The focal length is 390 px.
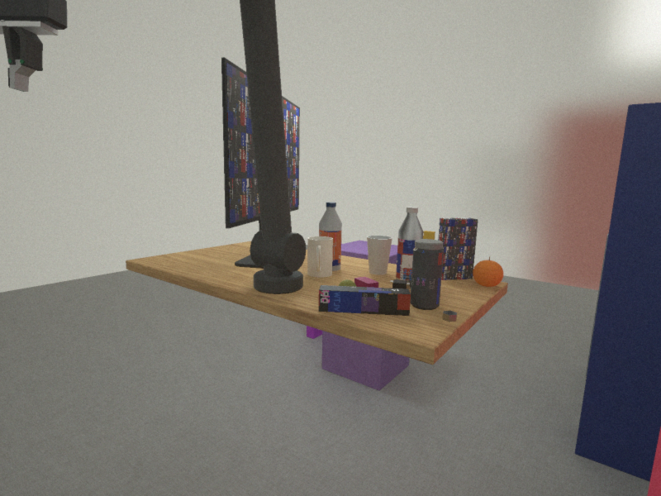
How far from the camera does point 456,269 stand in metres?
1.065

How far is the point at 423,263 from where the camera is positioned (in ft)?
2.606

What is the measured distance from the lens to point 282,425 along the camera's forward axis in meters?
1.917

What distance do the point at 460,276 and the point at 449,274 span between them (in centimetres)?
3.6

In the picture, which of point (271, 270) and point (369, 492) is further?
point (369, 492)

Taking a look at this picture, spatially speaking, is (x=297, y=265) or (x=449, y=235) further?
(x=449, y=235)

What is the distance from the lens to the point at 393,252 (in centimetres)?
224.1

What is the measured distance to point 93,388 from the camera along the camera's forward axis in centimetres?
220.5

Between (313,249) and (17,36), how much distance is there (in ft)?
2.389

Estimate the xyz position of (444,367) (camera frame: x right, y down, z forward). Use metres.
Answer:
(0.749, 0.787, 2.550)

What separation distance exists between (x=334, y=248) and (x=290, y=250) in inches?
9.86

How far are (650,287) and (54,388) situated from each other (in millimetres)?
2978

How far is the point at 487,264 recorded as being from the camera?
98.2 cm

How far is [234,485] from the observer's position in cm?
153.7

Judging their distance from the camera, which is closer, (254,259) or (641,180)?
(254,259)

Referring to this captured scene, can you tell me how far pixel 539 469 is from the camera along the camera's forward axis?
1.661 m

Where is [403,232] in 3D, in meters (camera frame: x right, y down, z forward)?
(0.185, -0.039, 0.981)
